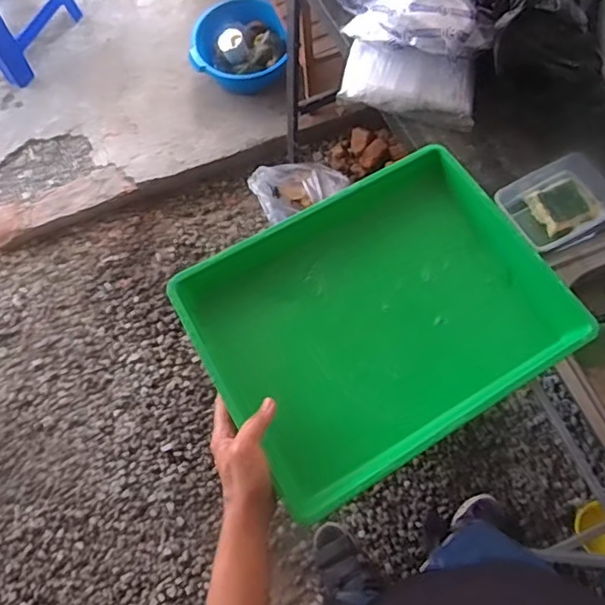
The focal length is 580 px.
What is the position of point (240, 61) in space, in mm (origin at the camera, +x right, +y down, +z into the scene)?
(-183, -714, 1725)

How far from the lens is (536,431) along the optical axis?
1472mm

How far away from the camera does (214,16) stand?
1.672 meters

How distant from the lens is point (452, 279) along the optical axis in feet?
2.285

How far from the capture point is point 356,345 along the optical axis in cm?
70.5

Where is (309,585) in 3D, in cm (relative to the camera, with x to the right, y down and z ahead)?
(1.7, 67.6, 139.8)

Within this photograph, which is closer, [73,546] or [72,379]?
[73,546]

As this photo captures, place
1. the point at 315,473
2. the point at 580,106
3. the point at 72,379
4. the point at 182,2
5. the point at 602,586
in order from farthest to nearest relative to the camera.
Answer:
the point at 182,2 > the point at 72,379 > the point at 602,586 > the point at 580,106 > the point at 315,473

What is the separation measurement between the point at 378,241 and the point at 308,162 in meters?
1.052

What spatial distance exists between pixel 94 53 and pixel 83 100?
187 millimetres

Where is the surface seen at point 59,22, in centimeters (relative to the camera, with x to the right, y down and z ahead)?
(-77.0, -88.6, 182.3)

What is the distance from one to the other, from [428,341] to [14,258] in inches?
53.89

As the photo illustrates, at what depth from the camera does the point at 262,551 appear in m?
0.550

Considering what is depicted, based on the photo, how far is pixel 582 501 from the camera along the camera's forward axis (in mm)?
1399

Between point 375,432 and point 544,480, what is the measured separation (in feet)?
3.055

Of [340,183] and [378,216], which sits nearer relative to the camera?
[378,216]

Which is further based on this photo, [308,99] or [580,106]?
[308,99]

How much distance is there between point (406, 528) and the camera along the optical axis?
4.609 ft

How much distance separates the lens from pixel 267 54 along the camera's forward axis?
1717 mm

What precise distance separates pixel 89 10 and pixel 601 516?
2.075 m

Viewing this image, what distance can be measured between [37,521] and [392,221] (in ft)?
4.025

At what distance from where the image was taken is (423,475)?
1.446 meters

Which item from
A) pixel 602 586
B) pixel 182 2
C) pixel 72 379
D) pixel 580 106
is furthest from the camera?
pixel 182 2
